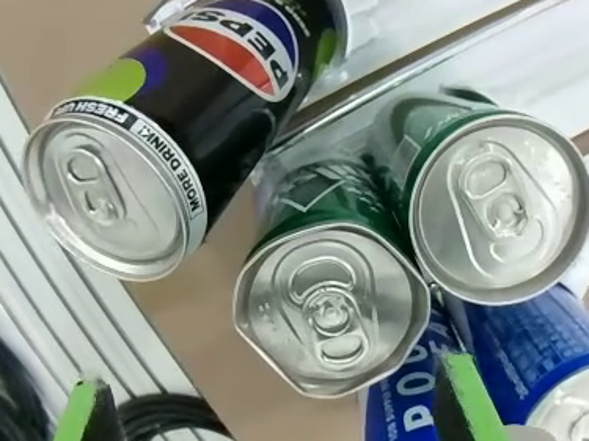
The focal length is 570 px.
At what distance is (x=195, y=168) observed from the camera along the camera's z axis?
14.7cm

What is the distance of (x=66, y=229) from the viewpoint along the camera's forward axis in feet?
0.53

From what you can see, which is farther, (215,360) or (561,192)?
(215,360)

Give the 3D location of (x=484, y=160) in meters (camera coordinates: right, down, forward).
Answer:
(0.052, -0.017, 0.151)

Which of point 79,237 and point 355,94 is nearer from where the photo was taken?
point 79,237

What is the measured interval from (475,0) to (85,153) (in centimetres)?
21.0

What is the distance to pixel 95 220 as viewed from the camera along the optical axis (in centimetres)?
15.6

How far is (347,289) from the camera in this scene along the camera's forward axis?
0.16 meters

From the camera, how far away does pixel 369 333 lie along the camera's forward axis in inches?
6.36

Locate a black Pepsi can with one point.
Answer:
(184, 134)

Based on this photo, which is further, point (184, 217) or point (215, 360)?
point (215, 360)

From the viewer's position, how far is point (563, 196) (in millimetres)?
149

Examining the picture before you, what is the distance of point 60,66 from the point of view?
1.014 ft

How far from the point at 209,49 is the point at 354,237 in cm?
7.4

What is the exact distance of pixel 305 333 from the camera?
163mm

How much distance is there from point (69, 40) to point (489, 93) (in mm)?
233

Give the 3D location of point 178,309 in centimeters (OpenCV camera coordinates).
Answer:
(-6.9, 5.3, 33.0)

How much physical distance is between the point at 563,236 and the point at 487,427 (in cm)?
7.1
